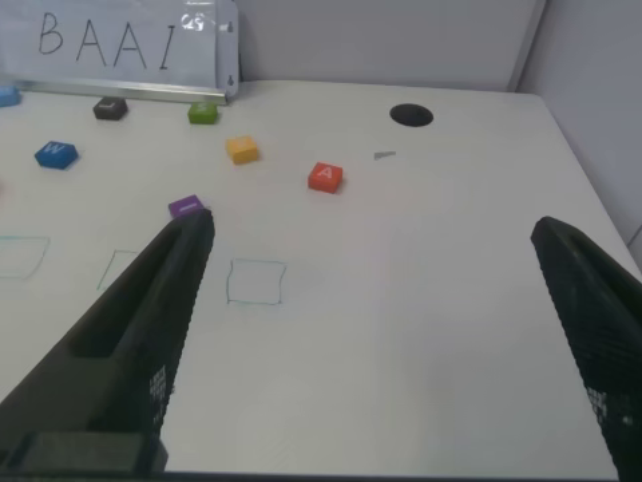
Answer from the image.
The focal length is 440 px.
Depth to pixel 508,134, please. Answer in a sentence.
The picture puts pixel 508,134 at a depth of 560mm.
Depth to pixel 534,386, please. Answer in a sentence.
The picture puts pixel 534,386 at a depth of 319mm.
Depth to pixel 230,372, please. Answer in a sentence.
The picture puts pixel 230,372 at a depth of 328mm.
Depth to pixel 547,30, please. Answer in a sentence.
The picture puts pixel 547,30 at a depth of 606mm.
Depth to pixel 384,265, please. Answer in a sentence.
The picture puts pixel 384,265 at a depth of 403mm.
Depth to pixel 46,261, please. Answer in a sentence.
The picture puts pixel 46,261 at a depth of 402mm.
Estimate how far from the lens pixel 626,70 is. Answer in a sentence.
Judging by eye, pixel 626,70 is 453mm from the camera.
